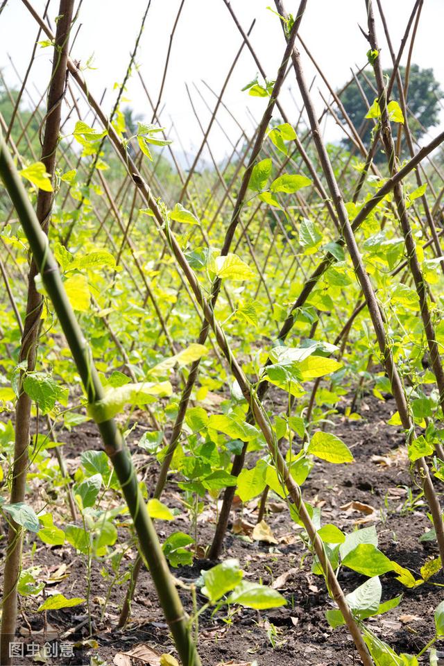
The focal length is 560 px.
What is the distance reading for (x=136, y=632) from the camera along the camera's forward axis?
132 cm

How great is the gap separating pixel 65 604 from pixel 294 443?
1526mm

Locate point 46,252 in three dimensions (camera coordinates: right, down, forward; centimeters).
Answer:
(-19, -9, 60)

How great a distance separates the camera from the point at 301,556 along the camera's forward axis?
5.55 feet

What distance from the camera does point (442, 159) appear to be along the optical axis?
734cm

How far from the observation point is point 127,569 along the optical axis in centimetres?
161

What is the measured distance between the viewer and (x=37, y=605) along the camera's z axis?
57.5 inches

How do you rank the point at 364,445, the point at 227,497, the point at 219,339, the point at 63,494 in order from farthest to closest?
the point at 364,445 → the point at 63,494 → the point at 227,497 → the point at 219,339

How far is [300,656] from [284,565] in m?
0.44

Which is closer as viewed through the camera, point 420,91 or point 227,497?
point 227,497

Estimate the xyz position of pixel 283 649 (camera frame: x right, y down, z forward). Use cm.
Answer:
(14, 71, 125)

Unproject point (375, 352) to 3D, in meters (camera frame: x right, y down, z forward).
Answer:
(0.37, 0.05, 1.34)

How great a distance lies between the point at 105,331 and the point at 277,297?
1591mm

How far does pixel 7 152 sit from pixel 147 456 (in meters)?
1.73

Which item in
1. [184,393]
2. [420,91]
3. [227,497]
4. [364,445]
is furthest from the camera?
[420,91]

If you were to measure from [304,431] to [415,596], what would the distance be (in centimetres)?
67

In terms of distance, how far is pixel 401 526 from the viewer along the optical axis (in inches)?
71.6

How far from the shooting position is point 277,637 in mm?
1312

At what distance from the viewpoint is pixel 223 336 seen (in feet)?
3.19

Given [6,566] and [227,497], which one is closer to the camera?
[6,566]

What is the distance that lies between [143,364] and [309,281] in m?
1.68

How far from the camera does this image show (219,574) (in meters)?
0.62

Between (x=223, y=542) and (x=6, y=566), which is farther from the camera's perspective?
(x=223, y=542)
